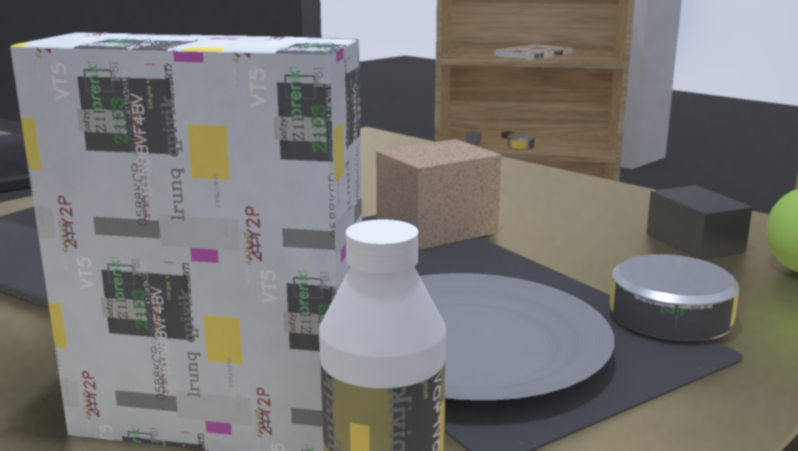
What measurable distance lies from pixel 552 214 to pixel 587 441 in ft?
1.313

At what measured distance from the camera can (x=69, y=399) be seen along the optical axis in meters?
0.454

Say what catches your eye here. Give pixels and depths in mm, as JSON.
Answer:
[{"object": "bottle", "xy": [382, 349], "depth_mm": 338}]

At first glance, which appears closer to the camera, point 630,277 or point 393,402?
point 393,402

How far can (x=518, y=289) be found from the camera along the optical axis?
61.5cm

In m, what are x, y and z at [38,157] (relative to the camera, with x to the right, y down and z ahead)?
(-0.177, -0.033, 0.410)

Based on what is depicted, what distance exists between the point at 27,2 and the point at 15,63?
307 millimetres

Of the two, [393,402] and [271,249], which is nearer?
[393,402]

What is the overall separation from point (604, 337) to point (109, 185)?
0.315 meters

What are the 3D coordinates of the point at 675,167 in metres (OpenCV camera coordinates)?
(1.142, -0.239, 3.465)

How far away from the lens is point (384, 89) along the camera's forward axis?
207.13 inches

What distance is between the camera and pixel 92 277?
42.6cm

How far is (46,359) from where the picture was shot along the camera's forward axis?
54.7 cm

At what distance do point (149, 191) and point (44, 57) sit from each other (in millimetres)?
78

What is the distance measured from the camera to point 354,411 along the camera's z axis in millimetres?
348

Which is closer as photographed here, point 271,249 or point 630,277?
point 271,249

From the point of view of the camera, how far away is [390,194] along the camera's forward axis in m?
0.756

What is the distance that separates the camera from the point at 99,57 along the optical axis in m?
0.387
